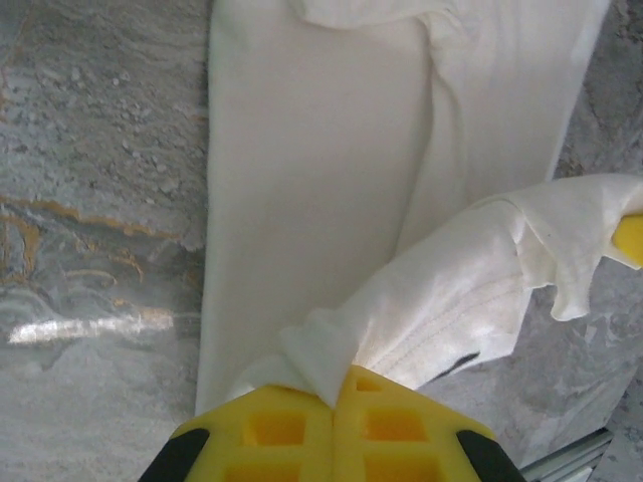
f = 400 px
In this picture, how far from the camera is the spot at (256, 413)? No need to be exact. 3 inches
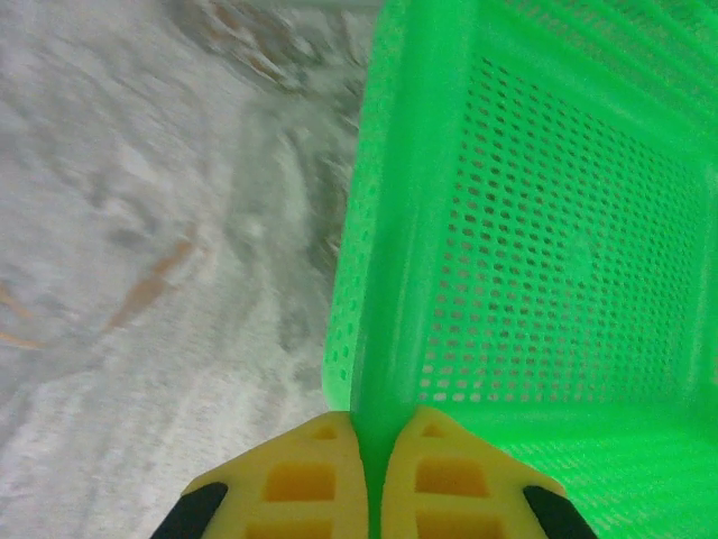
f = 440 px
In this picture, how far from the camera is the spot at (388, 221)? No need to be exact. 3 inches
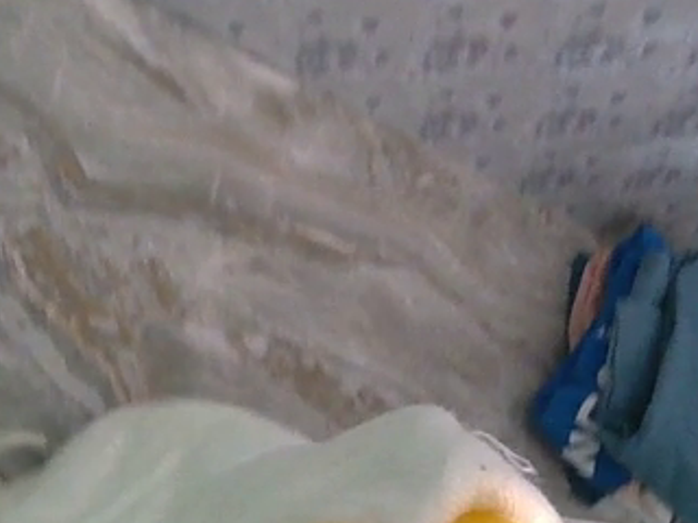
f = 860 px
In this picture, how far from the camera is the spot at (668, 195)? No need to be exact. 28 inches
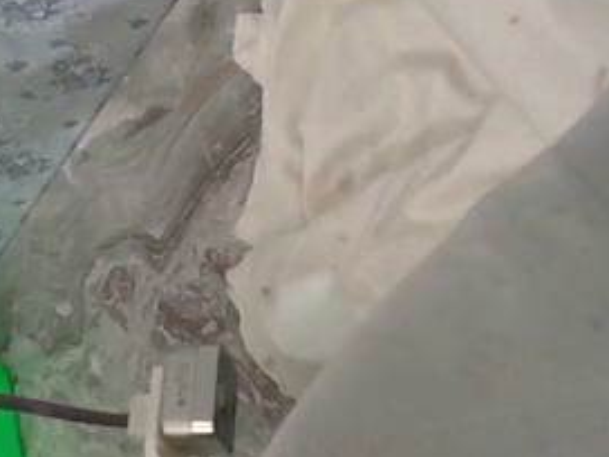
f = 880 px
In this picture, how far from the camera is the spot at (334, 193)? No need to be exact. 17 inches
